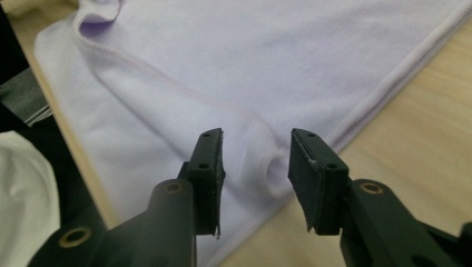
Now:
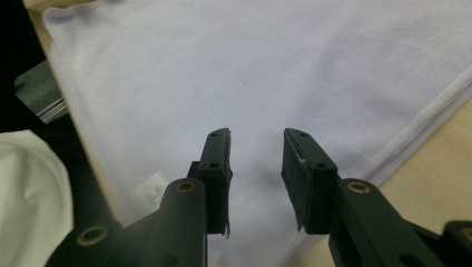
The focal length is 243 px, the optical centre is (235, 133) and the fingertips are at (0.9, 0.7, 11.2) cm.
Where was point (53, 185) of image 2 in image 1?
[39, 182]
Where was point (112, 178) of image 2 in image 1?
[100, 176]
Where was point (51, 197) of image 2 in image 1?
[38, 193]
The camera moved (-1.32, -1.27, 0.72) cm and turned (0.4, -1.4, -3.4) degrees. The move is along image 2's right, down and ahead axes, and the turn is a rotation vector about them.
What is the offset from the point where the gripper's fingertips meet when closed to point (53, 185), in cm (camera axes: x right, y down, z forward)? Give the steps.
In image 1: (39, 182)
Lens distortion: small
Without the rotation = (39, 182) rotated by (-0.4, 1.4, 3.4) degrees = (46, 171)
Parallax in y = 171 - 185 = -14 px
Pixels from centre = 171 - 133 = 38 px
Depth = (focal length * move down - pixels from centre * move ahead) / parallax = (243 * (-1.27) - 38 * 0.72) / (-14) = (-308.61 - 27.36) / (-14) = -335.97 / (-14) = 24.0 cm
Right of the camera: about -18.2 cm
Down from the camera: about 5.2 cm
Offset = (right, down, depth) - fingertips = (-18.2, 5.2, 24.0) - (0.9, 0.7, 11.2) = (-19.1, 4.5, 12.8) cm
Is that point where the fingertips would close? no
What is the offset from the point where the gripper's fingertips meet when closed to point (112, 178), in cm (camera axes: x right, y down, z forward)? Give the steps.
In image 1: (100, 176)
Lens distortion: small
Without the rotation = (100, 176) rotated by (-0.4, 1.4, 3.4) degrees = (105, 169)
Parallax in y = 169 - 178 = -9 px, too small to triangulate
Depth: about 17.5 cm
Right of the camera = (x - centre x) * depth / focal length = (112 - 235) * 17.5 / 243 = -8.9 cm
Down from the camera = (y - centre y) * depth / focal length = (178 - 133) * 17.5 / 243 = 3.2 cm
Offset = (right, down, depth) - fingertips = (-8.9, 3.2, 17.5) - (0.9, 0.7, 11.2) = (-9.8, 2.5, 6.3) cm
Is that point where the fingertips would close? no
